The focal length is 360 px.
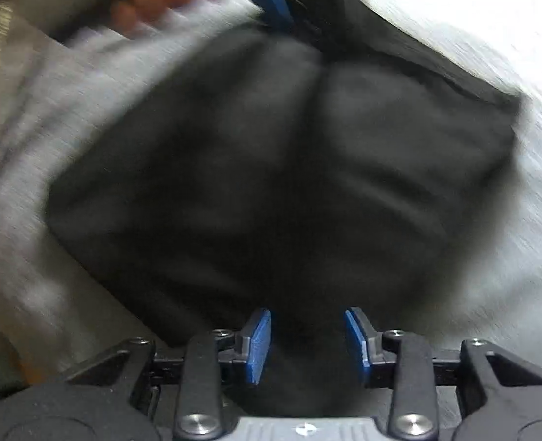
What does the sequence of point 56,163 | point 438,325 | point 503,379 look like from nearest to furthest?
point 503,379
point 438,325
point 56,163

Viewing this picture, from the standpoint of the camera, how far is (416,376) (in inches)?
2.79

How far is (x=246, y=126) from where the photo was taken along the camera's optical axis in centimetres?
23.0

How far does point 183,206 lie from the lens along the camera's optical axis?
21.3 cm

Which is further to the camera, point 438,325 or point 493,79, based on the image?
point 493,79

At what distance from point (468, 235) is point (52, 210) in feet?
0.919

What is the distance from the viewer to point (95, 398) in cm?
6.2

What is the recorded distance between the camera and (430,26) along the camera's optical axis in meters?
0.289

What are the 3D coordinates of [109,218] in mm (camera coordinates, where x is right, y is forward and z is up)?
(-103, 217, 2)

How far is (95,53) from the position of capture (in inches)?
11.63

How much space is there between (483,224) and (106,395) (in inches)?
8.93

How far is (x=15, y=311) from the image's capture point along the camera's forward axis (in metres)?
0.207

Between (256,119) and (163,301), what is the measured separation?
4.96 inches

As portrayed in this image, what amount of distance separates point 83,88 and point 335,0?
22.6 cm

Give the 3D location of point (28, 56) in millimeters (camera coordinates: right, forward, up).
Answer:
(-274, 311, 184)

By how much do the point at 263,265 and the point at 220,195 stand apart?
0.162 feet

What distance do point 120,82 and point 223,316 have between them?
8.44 inches

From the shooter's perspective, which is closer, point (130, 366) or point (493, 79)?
point (130, 366)

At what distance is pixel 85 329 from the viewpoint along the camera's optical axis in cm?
19.9

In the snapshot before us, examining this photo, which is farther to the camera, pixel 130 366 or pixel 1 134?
pixel 1 134

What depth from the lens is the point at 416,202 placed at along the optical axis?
0.203m

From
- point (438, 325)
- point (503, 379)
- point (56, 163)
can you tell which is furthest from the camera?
point (56, 163)

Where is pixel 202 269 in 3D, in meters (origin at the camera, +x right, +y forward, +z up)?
(-0.038, 0.200, -0.027)
